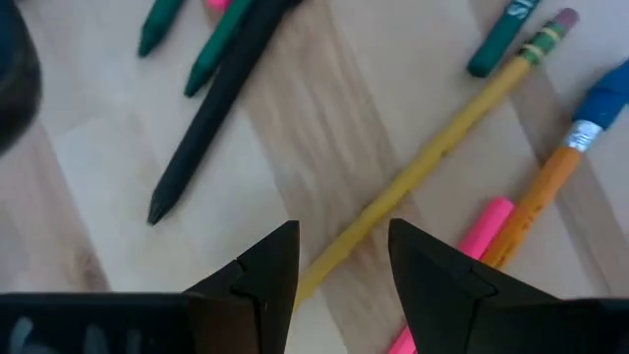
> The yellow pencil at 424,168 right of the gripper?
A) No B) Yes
B) Yes
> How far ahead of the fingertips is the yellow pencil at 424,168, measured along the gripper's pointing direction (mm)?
12 mm
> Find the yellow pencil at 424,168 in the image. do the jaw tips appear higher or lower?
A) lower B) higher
A) lower
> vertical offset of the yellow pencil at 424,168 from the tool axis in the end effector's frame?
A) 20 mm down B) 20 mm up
B) 20 mm up
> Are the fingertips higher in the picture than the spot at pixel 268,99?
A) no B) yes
A) no
